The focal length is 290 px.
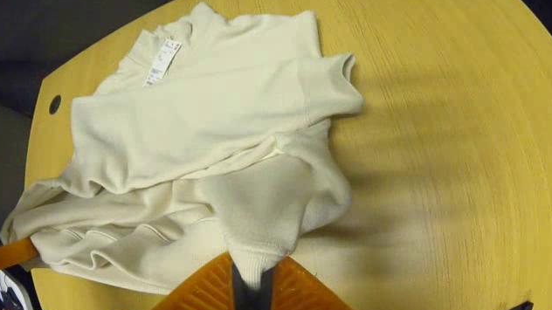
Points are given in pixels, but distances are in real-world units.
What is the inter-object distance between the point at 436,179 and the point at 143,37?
548 millimetres

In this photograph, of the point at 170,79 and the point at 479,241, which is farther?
the point at 170,79

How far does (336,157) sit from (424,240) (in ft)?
0.474

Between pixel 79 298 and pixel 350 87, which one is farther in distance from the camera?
pixel 79 298

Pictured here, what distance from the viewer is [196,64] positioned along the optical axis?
0.398 meters

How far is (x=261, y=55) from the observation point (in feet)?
1.192

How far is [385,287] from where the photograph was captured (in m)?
0.254

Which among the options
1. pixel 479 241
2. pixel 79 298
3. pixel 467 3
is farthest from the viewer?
pixel 79 298

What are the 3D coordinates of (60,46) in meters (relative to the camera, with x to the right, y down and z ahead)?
(-0.521, -0.290, 0.484)

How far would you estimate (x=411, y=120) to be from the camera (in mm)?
292

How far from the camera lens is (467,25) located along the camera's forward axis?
0.290 m

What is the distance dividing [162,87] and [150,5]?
0.801ft

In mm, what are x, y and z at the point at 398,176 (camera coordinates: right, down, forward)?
(132, 28, 282)

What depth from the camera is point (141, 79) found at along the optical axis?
0.430m

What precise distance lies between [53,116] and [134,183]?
0.427 m

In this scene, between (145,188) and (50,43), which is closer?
(145,188)

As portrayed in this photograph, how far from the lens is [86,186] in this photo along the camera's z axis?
350 millimetres

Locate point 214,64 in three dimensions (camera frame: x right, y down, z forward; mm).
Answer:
(-90, -151, 386)

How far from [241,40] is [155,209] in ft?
0.973

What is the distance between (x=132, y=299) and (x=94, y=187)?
0.215 metres

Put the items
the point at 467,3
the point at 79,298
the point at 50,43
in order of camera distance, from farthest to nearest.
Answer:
the point at 50,43 > the point at 79,298 > the point at 467,3

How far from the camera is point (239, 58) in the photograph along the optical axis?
37.4 centimetres

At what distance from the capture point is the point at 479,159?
25.4 cm
